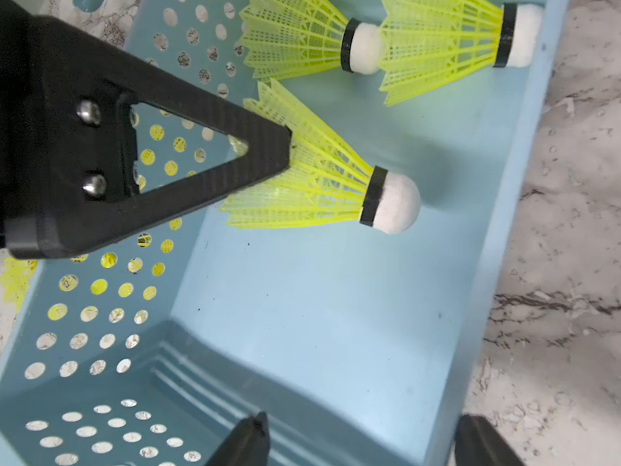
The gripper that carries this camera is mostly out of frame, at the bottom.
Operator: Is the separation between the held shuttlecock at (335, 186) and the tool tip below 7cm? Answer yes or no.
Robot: no
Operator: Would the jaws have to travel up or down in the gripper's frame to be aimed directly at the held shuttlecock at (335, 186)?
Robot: up
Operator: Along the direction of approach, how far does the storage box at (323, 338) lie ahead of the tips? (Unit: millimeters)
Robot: 95mm
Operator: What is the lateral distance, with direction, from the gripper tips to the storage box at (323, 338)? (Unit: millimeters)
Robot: left: 17mm
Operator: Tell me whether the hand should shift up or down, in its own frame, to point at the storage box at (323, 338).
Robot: down
